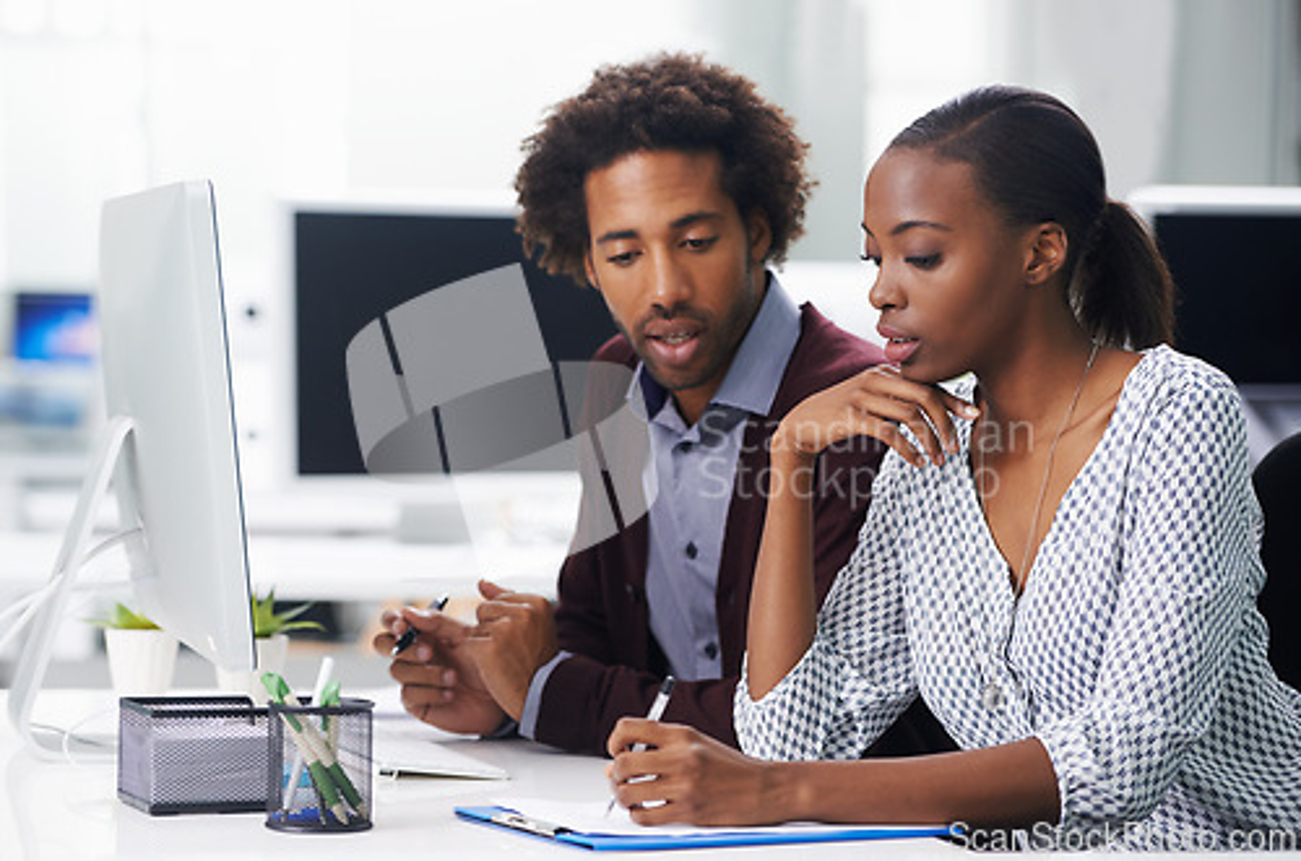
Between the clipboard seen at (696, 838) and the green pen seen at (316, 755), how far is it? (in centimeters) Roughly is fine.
Straight line: 28 centimetres.
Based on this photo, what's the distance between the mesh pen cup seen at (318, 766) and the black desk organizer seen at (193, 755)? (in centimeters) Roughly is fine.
roughly 13 centimetres
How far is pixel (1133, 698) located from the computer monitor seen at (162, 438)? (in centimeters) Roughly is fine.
I get 78 centimetres.
